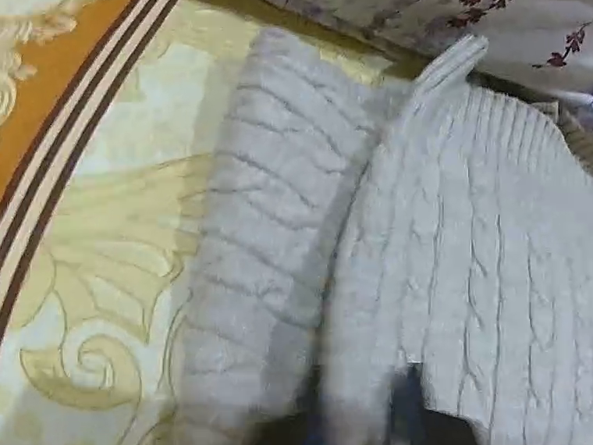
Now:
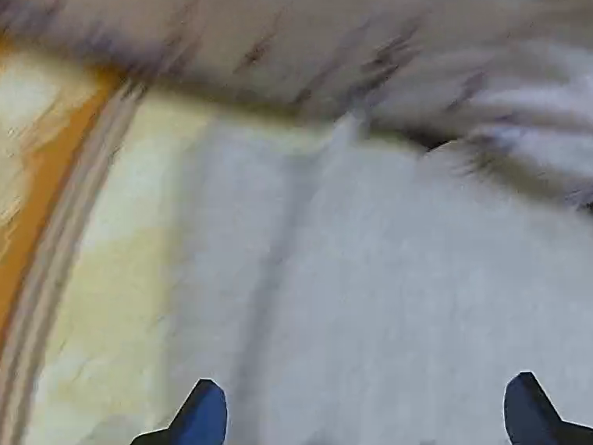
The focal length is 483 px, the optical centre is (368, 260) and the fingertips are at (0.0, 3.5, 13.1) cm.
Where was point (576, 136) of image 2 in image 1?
out of view
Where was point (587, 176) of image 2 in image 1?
out of view
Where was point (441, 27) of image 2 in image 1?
out of view
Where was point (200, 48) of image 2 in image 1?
out of view
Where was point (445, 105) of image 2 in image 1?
[539, 59]
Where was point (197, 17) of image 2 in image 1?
out of view
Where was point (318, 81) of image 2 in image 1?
[397, 7]
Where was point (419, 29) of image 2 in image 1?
out of view
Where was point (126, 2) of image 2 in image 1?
out of view
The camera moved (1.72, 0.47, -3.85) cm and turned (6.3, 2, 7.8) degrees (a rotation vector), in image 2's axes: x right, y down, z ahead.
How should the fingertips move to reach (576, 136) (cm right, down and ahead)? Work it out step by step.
Match in image 1: out of view, so can't triangulate
Depth ≈ 27.4 cm
Right of the camera ≈ 12.9 cm
Down from the camera ≈ -7.8 cm
Offset = (right, down, depth) - fingertips = (12.9, -7.8, 27.4) - (0.0, 3.5, 13.1) = (12.9, -11.3, 14.3) cm
Between the fingers? no
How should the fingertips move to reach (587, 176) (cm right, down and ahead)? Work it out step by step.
Match in image 1: out of view, so can't triangulate
Depth ≈ 30.1 cm
Right of the camera ≈ 14.9 cm
Down from the camera ≈ -5.8 cm
Offset = (right, down, depth) - fingertips = (14.9, -5.8, 30.1) - (0.0, 3.5, 13.1) = (14.9, -9.3, 17.0) cm
Between the fingers? no
